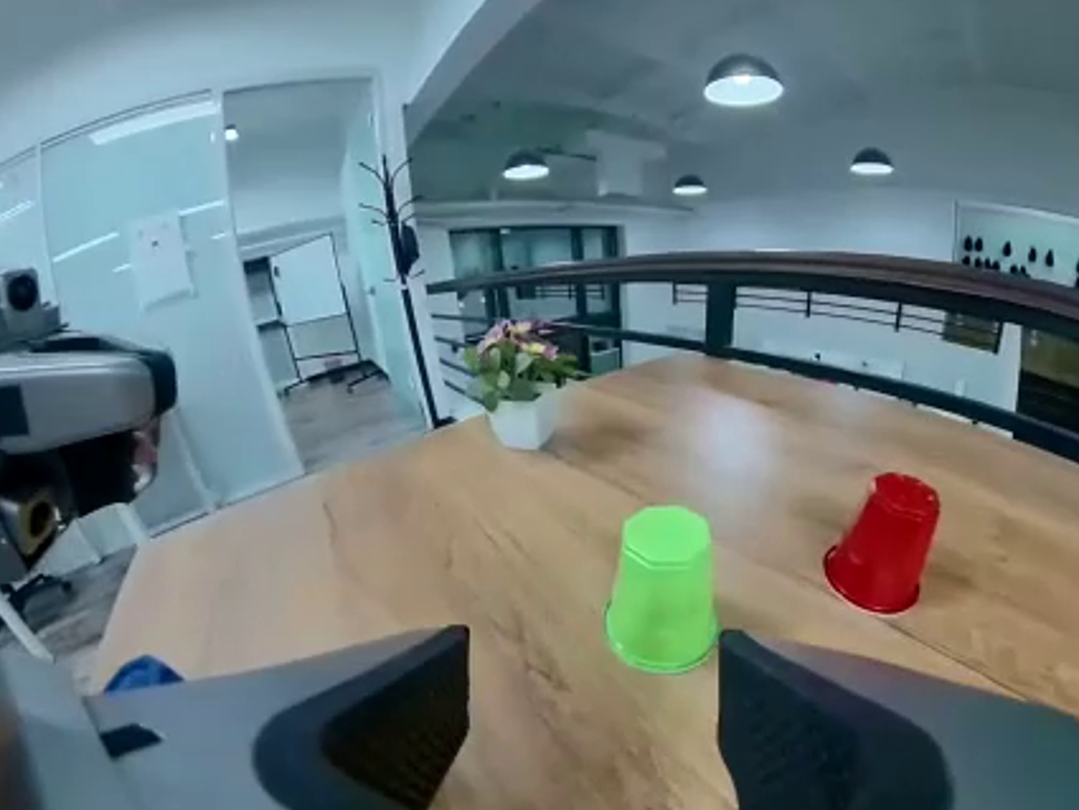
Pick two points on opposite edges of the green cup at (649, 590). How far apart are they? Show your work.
Actual size ≈ 5.3 cm
Endpoints: (613, 590), (712, 590)
Size in pixels = 712 - 613 = 99 px
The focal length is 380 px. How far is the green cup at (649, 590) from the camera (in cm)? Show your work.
Depth = focal length * actual size / size in pixels = 380 * 5.3 / 99 = 20.3 cm
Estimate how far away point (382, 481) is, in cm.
41.7
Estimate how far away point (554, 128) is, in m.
4.219
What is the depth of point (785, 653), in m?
0.072
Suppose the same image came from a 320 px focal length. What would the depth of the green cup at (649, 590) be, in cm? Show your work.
Depth = focal length * actual size / size in pixels = 320 * 5.3 / 99 = 17.1 cm
